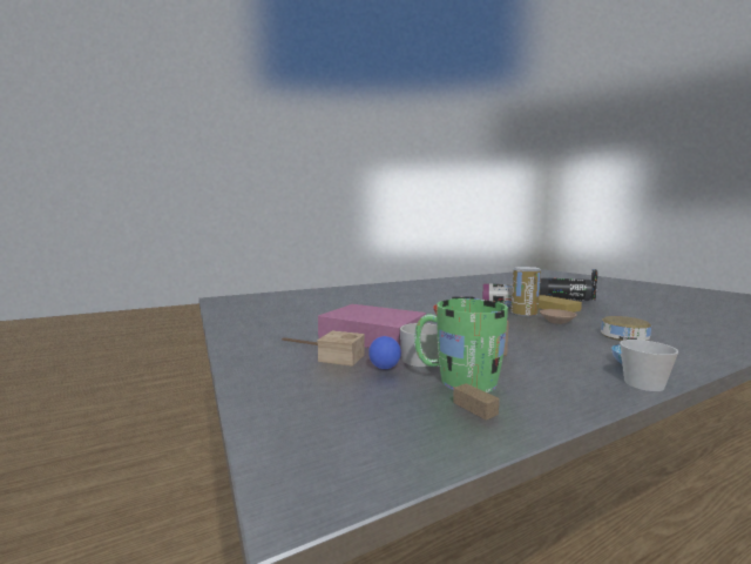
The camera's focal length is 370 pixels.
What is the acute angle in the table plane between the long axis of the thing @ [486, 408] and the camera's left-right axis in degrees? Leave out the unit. 56
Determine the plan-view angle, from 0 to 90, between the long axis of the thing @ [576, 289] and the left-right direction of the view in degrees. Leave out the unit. 18
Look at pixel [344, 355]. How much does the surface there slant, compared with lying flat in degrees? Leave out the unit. 90
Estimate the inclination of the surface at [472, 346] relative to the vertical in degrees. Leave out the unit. 3
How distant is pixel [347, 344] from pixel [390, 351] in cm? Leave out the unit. 7.7
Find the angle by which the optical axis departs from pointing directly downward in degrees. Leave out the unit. 81
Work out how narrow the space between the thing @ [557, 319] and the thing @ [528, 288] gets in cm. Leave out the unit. 2.2
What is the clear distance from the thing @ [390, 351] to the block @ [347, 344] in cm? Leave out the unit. 2.7
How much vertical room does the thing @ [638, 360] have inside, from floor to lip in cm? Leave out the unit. 4.8
